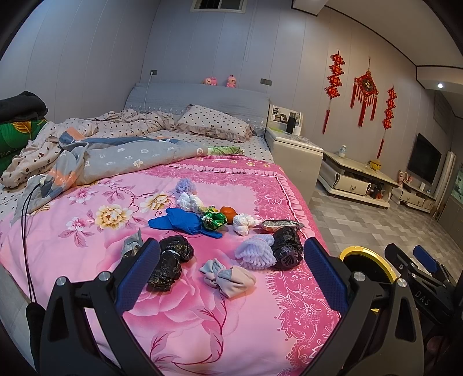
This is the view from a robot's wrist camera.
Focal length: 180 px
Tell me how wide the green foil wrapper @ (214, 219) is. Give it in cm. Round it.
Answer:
5 cm.
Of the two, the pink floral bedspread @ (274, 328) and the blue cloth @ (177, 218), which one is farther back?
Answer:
The blue cloth.
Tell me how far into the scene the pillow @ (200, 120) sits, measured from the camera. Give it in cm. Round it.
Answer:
176 cm.
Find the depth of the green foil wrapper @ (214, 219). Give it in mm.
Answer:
395 mm.
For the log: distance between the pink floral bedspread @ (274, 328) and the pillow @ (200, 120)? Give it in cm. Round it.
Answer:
186 cm.
